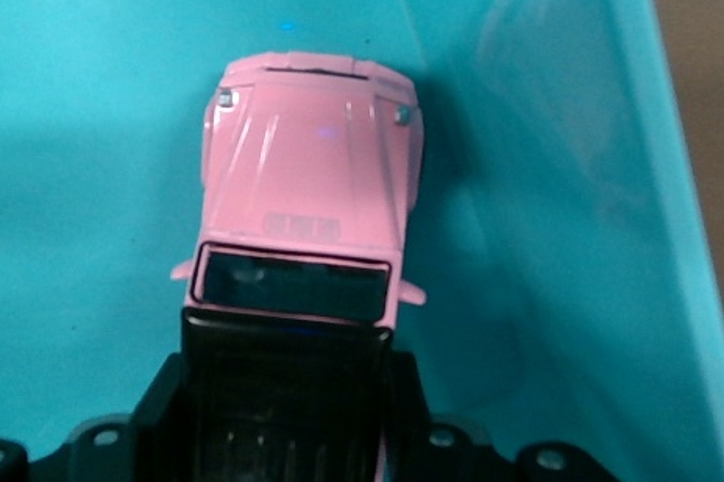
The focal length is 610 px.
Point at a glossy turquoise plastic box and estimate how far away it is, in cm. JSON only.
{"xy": [42, 11], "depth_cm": 15.1}
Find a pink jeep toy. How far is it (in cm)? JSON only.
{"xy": [314, 136], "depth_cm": 13.0}
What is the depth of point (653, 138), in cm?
8.5
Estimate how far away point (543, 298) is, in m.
0.15
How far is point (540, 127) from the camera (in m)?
0.12
